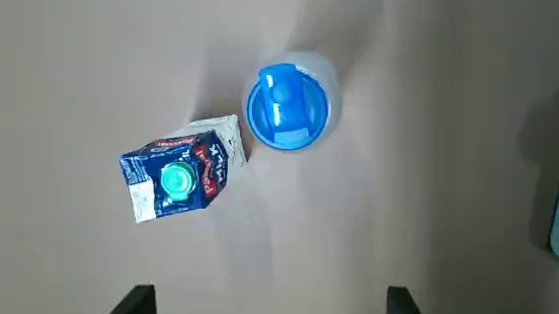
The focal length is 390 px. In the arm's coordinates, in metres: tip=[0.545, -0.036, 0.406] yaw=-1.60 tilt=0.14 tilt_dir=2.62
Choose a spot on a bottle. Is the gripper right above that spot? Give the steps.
Bottle: at (294, 94)
Spot straight below the gripper: (312, 130)
Offset right in the picture ≈ -0.005 m
Offset up in the picture ≈ 0.067 m
Picture right, in the arm's axes = (cos(yaw), sin(yaw)) = (cos(-1.60), sin(-1.60)) = (-0.029, -1.000)
Picture up, in the arm's axes = (-sin(yaw), cos(yaw)) = (1.000, -0.029)
Move = offset right × picture right + offset up × picture up = -0.005 × (-0.029, -1.000) + 0.067 × (1.000, -0.029) = (0.067, 0.003) m
New position = tip + move = (0.545, -0.036) + (0.067, 0.003) = (0.612, -0.033) m
Length of the move = √(0.067² + 0.003²) = 0.067 m
Lined up (within 0.02 m)? 0.067 ≥ 0.02, so no
